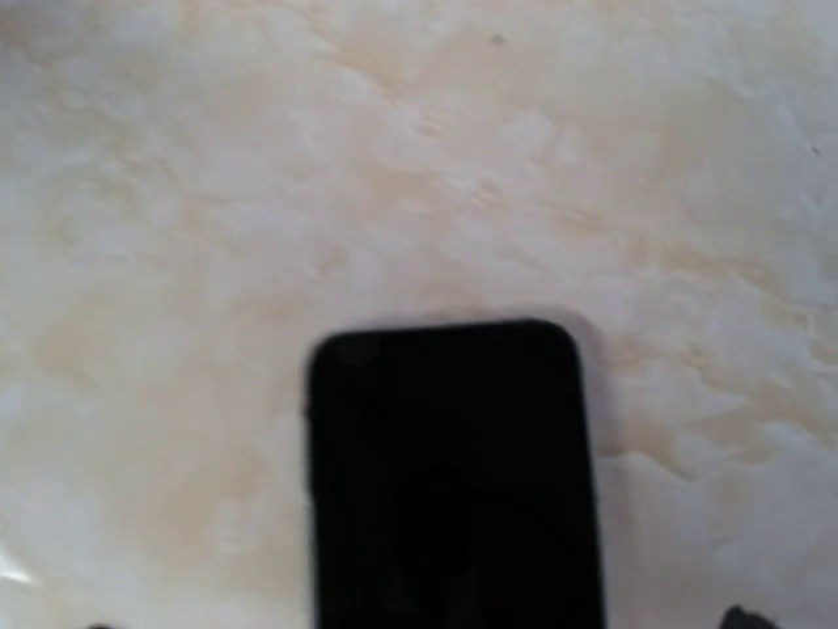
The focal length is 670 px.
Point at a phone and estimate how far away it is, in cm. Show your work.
Location: (452, 484)
Opposite edges: (310, 488), (591, 472)
Apparent span = √((591 - 310)² + (488 - 472)²) = 281 px
Actual span ≈ 6.8 cm
Depth = focal length · actual span / apparent span = 670 · 6.8 / 281 = 16.2 cm
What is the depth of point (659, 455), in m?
0.168
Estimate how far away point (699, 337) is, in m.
0.178
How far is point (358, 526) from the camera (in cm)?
15.5
